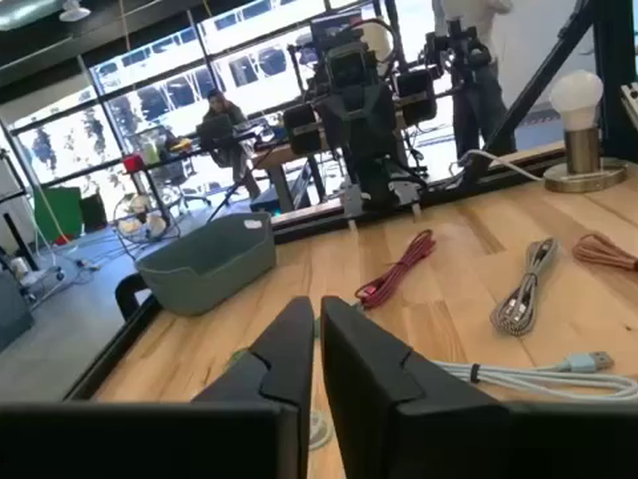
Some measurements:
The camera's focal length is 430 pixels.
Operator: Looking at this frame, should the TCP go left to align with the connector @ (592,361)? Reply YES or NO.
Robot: NO
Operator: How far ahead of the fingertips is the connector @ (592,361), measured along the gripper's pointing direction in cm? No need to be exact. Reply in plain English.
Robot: Roughly 17 centimeters ahead of the tips.
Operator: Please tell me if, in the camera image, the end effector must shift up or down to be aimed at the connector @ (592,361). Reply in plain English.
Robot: That's a move down.
